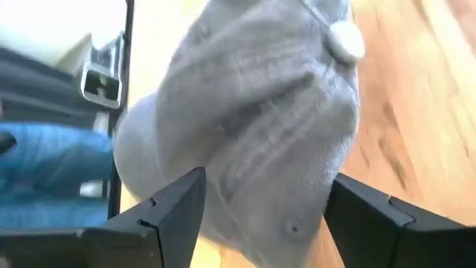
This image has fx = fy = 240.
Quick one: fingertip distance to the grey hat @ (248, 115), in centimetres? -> 2.9 cm
